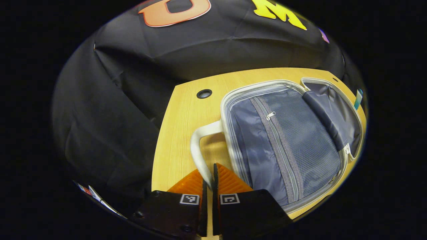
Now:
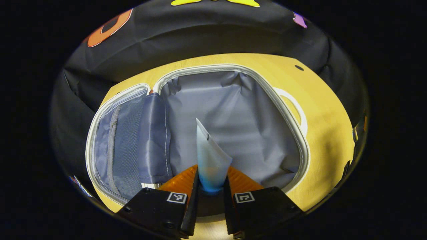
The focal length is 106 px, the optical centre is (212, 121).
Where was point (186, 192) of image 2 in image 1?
on the gripper
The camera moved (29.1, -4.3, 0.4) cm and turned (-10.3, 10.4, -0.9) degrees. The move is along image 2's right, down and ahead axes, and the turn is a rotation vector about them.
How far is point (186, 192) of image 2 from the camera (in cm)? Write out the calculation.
Same point in image 1: it moves with the camera, so can't triangulate
Depth ≈ 7.3 cm
